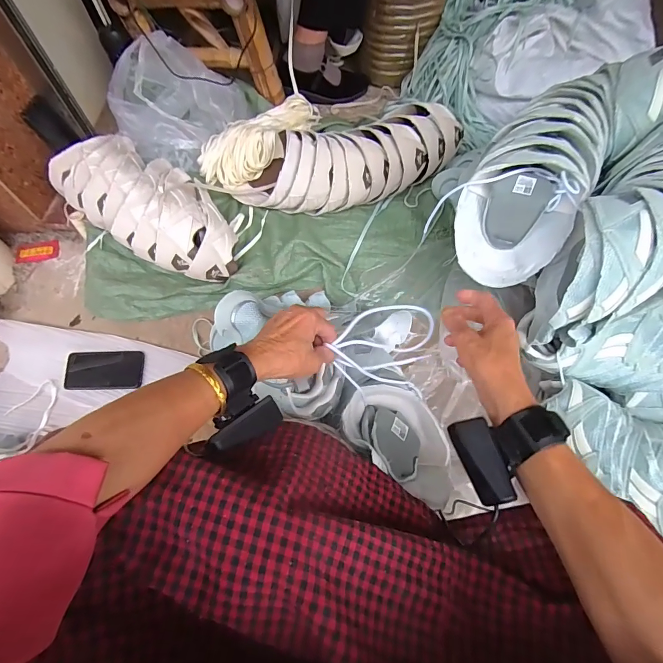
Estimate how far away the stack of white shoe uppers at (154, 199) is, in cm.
73.2
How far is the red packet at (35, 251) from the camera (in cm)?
84.5
